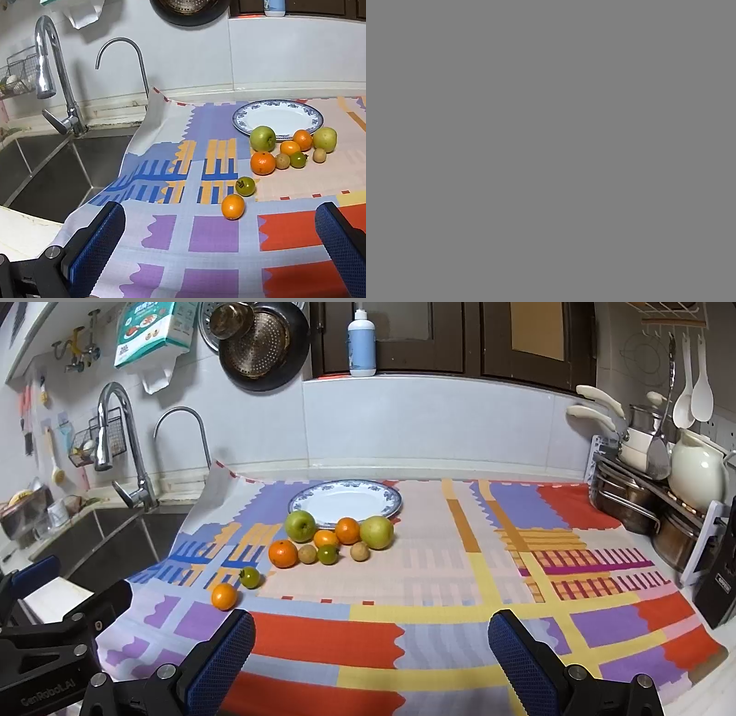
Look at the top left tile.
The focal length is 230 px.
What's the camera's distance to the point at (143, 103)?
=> 69.6 centimeters
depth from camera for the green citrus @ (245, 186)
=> 32.0 centimeters
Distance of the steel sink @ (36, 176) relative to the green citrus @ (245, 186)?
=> 54.0 centimeters
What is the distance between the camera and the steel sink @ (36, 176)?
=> 53.4 centimeters
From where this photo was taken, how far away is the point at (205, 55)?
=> 59.4 centimeters
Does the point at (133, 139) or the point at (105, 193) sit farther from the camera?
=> the point at (133, 139)
